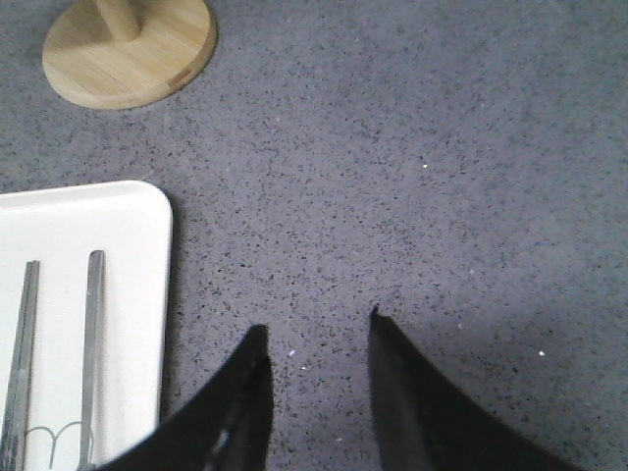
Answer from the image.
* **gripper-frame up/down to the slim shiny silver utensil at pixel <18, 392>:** 12.4 centimetres down
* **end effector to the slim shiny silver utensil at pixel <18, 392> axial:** 13.6 centimetres
